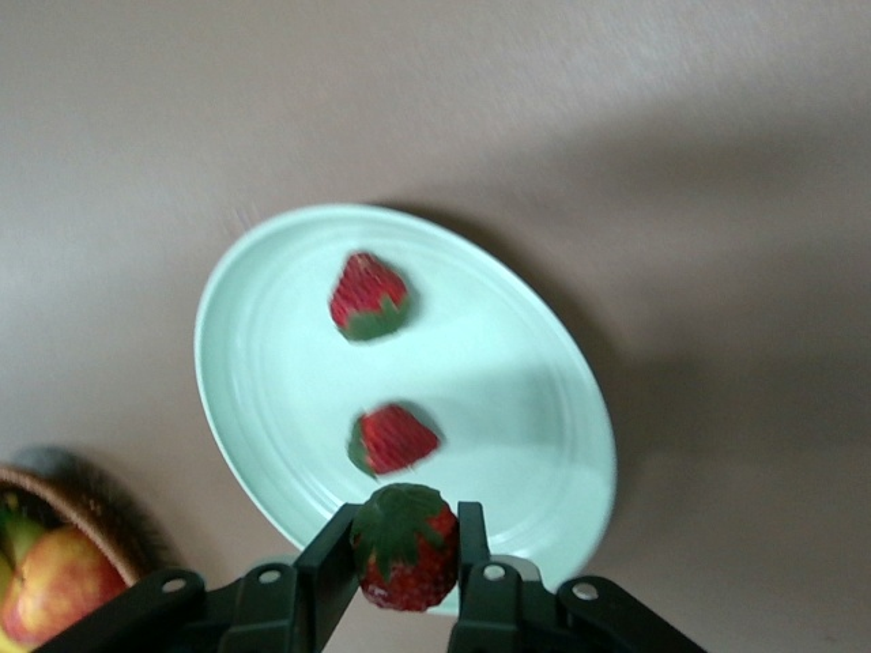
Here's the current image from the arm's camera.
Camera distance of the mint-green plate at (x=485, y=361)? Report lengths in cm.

21

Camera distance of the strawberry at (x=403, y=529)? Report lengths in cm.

13

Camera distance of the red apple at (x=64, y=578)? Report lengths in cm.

34

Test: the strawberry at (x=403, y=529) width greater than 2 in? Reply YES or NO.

NO

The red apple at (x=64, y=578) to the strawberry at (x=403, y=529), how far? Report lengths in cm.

33

